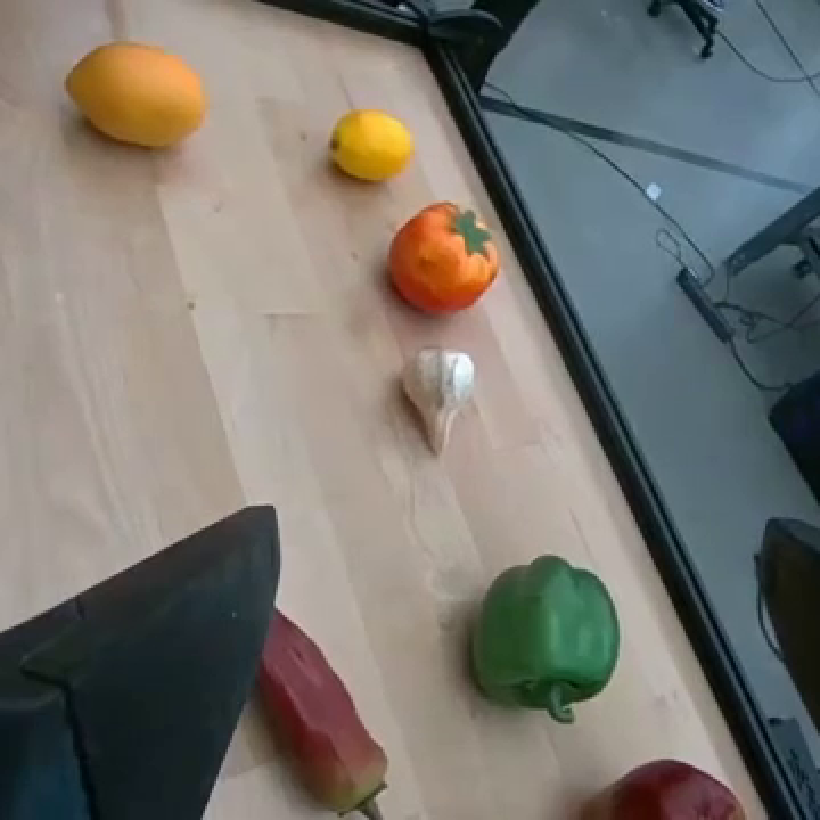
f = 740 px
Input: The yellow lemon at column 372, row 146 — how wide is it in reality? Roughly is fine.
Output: 6 centimetres
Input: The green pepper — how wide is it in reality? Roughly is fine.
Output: 8 centimetres
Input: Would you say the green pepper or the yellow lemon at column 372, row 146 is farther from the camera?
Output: The yellow lemon
